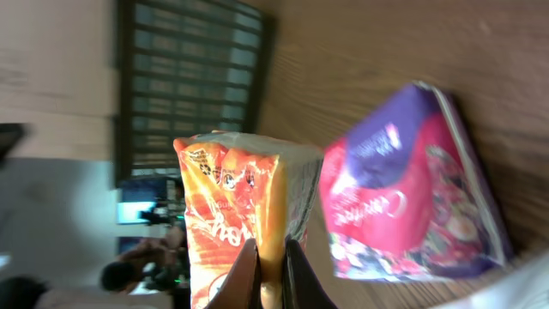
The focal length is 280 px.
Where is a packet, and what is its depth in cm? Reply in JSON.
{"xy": [414, 224], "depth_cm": 16.5}
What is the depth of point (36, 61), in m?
0.765
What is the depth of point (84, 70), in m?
0.815
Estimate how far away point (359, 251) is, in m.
0.207
